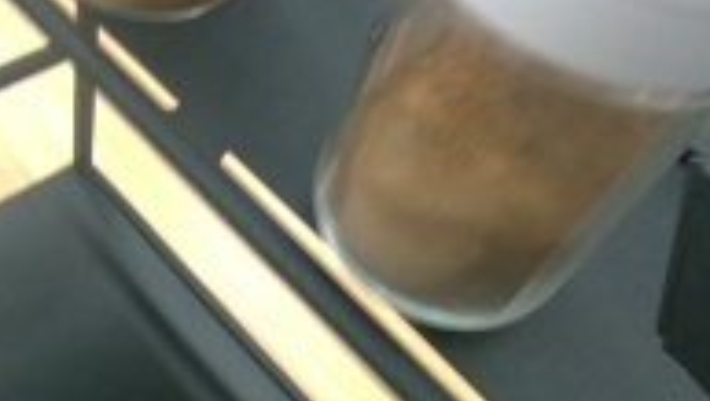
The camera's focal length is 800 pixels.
Along the camera's viewing axis, the surface at (126, 211) is 48.5 cm out.
The surface at (68, 343) lies at a distance from the surface at (163, 388) of about 5.8 cm.
Of the surface at (568, 343) and the surface at (16, 237), the shallower in depth is the surface at (568, 343).
The distance separating the surface at (568, 343) and the surface at (126, 211) is roughly 33.0 cm.
Measured from the camera, the surface at (182, 303) is 46.2 cm away.
